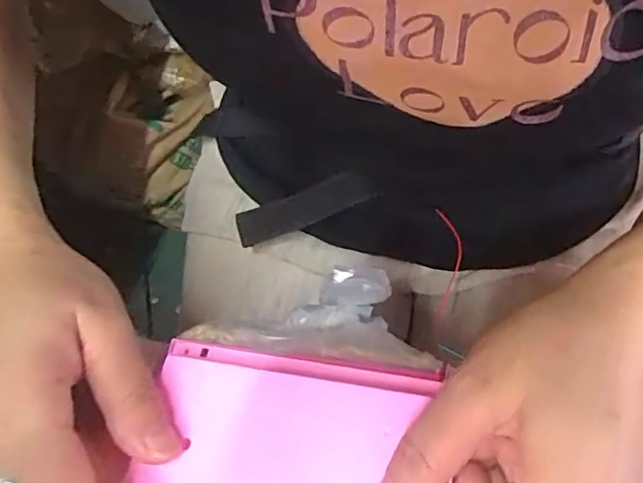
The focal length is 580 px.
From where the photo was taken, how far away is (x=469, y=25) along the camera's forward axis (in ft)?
0.60

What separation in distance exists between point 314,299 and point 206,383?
153mm

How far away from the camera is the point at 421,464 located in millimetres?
195

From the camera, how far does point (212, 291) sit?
1.337 feet

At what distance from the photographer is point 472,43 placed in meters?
0.19

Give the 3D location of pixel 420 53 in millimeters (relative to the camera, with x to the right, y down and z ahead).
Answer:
(35, -65, 193)

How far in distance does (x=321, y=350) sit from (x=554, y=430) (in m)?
0.12

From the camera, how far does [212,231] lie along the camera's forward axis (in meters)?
0.43

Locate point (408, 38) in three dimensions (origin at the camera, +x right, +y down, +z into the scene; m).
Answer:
(0.030, -0.069, 0.189)

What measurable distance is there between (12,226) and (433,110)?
18.0cm

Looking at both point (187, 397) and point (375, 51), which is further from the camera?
point (187, 397)

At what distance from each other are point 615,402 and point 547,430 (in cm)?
2.7

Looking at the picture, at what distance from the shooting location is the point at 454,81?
205 mm

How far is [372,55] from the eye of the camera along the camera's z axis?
200 mm

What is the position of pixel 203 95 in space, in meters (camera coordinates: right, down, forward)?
(-0.187, -0.237, 0.938)

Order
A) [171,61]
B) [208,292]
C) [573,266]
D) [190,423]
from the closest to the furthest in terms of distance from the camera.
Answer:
[190,423]
[573,266]
[208,292]
[171,61]

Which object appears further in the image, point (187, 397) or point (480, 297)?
point (480, 297)

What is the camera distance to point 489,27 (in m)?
0.18

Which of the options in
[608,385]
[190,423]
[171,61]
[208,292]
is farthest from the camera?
[171,61]

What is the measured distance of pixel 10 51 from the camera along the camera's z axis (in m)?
0.31

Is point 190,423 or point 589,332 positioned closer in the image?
point 589,332

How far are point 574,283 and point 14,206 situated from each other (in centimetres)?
23.4

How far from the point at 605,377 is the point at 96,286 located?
19.1 cm
